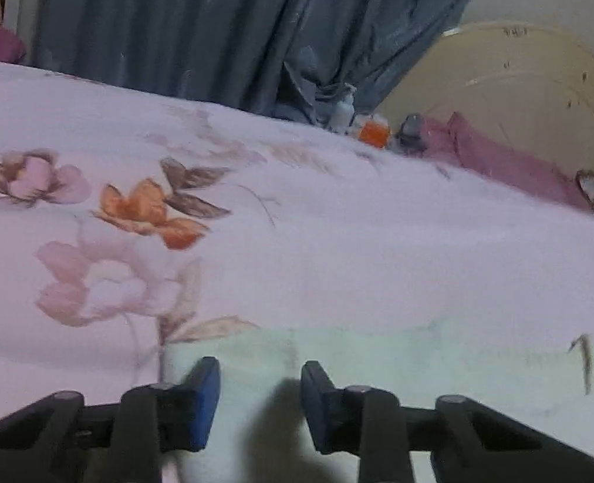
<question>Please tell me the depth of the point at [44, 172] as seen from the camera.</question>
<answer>Roughly 0.174m</answer>
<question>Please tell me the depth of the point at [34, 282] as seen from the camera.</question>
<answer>Roughly 0.137m</answer>
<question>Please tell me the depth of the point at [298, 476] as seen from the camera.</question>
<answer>Roughly 0.126m</answer>
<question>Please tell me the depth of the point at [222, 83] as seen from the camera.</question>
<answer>Roughly 1.282m</answer>
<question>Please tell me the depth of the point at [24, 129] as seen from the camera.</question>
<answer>Roughly 0.197m</answer>
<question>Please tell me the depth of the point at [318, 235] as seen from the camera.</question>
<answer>Roughly 0.232m</answer>
